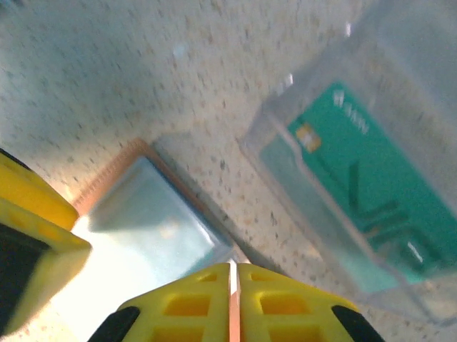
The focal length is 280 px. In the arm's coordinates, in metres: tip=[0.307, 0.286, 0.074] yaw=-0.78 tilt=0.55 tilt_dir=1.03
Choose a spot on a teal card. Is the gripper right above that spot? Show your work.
Teal card: pixel (357, 192)
Where the gripper would land: (249, 244)
Gap right in the picture ≈ 0.050 m
Gap up in the picture ≈ 0.027 m
Picture right, in the arm's axes = (cos(yaw), sin(yaw)) = (cos(-0.78), sin(-0.78)) = (0.711, -0.703)
Picture up, in the arm's axes = (-sin(yaw), cos(yaw)) = (0.703, 0.711)
Move = gap right · picture right + gap up · picture up = 0.050 · (0.711, -0.703) + 0.027 · (0.703, 0.711) = (0.055, -0.016) m
Target = tip + move = (0.307, 0.286) + (0.055, -0.016) = (0.362, 0.270) m
Distance to move = √(0.055² + (-0.016)²) = 0.057 m
Lined up (within 0.02 m)? 0.057 ≥ 0.02, so no
